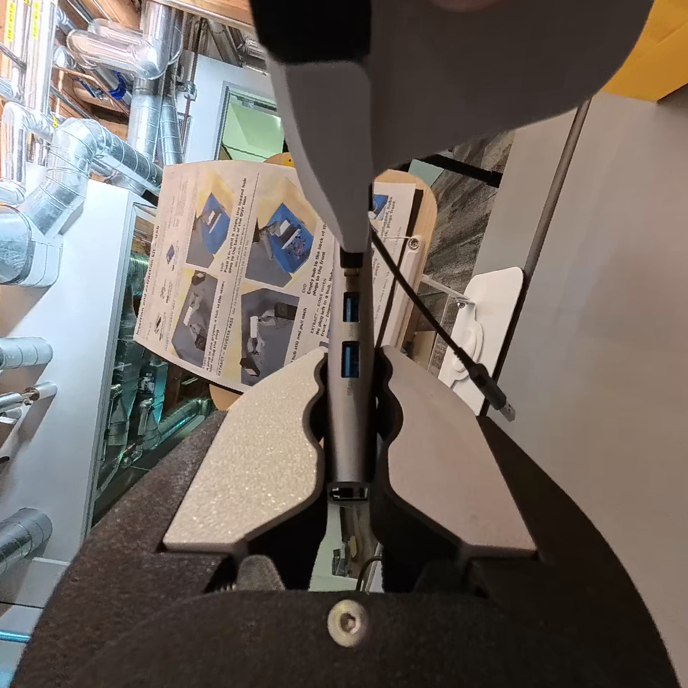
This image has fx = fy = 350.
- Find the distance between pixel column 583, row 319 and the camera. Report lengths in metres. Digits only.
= 0.30
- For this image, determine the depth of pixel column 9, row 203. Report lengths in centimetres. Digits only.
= 219
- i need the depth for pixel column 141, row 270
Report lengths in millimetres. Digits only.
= 3729
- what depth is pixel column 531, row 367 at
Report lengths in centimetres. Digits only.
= 35
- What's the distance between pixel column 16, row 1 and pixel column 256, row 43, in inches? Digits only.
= 93
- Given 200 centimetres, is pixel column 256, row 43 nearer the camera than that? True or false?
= false
